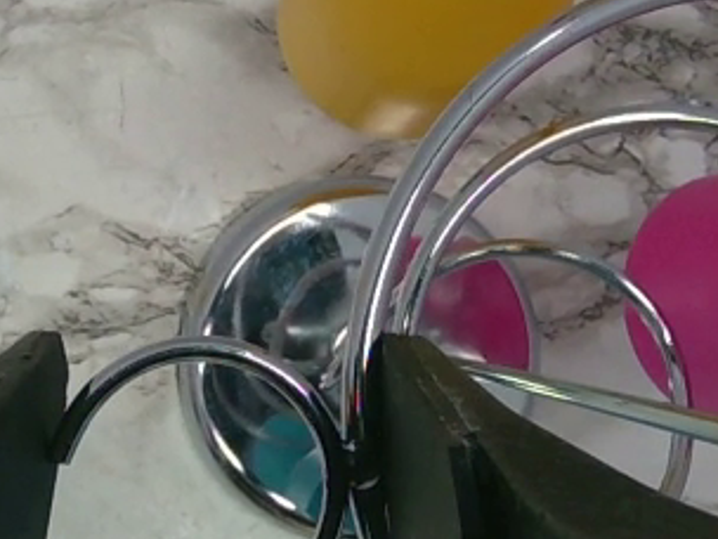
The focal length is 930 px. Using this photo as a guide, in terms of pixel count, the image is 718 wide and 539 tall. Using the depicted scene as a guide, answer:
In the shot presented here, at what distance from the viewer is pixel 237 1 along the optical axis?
377 mm

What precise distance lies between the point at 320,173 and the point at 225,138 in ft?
0.14

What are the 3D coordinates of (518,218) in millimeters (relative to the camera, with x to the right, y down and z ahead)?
(67, -22, 405)

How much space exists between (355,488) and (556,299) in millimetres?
266

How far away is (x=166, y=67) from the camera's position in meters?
0.37

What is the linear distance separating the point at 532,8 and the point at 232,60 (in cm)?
17.5

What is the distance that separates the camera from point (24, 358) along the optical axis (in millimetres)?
128

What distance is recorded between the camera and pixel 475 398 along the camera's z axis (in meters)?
0.11

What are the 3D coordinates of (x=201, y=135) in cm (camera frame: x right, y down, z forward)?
(-6.4, -5.4, 37.2)

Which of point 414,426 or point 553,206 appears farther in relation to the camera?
point 553,206

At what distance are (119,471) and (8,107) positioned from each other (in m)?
0.15

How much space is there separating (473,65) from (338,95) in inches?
2.16

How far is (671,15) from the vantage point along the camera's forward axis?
0.43m

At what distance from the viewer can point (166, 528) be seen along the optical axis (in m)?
0.36

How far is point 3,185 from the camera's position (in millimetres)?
352

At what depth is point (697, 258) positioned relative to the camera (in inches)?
10.21

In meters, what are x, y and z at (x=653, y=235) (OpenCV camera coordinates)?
(0.085, -0.010, 0.280)

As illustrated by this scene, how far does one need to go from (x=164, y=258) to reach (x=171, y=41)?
0.290ft

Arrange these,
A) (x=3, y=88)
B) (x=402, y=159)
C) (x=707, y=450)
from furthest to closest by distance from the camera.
(x=707, y=450)
(x=402, y=159)
(x=3, y=88)

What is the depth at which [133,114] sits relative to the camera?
36.5 centimetres

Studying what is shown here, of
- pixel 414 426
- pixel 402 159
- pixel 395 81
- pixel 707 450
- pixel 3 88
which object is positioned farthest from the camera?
pixel 707 450

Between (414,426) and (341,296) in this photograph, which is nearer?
(414,426)
